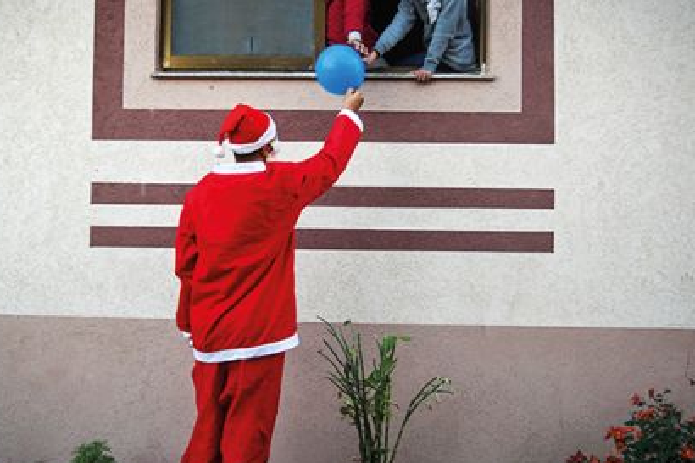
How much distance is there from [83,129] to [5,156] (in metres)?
0.50

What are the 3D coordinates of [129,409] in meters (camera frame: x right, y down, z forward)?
(-1.28, 1.05, 4.48)

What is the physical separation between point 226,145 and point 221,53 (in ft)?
4.51

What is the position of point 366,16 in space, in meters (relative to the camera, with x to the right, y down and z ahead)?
(0.11, -1.30, 4.78)

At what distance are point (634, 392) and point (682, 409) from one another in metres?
0.30

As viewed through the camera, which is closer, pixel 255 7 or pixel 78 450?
pixel 78 450

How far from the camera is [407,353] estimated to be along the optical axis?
4521 millimetres

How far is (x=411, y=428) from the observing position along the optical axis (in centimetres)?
449

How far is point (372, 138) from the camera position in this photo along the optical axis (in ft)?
15.0

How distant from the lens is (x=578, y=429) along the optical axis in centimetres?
453

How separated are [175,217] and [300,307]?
907mm

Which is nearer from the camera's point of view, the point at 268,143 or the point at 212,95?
the point at 268,143

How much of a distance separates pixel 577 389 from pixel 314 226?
5.90 ft

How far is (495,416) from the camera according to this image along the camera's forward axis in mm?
4517

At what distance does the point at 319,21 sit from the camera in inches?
186

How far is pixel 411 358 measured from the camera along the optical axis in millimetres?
4521

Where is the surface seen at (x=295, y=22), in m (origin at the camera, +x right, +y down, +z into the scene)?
(-0.32, -1.26, 4.76)

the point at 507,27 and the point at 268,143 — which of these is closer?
the point at 268,143

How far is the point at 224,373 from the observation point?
11.6ft

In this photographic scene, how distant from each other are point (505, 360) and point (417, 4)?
2198 millimetres

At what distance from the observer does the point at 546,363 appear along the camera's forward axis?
14.9 ft
